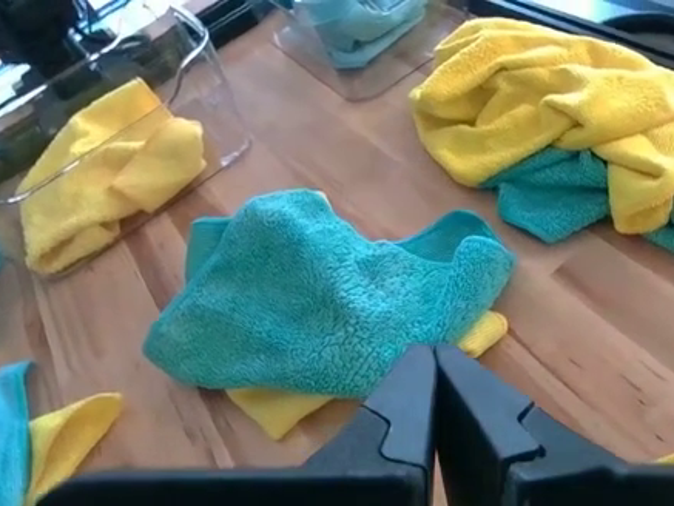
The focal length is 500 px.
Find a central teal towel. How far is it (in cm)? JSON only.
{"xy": [327, 301], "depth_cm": 28.6}
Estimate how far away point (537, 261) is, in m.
0.327
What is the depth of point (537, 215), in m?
0.332
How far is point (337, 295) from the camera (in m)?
0.285
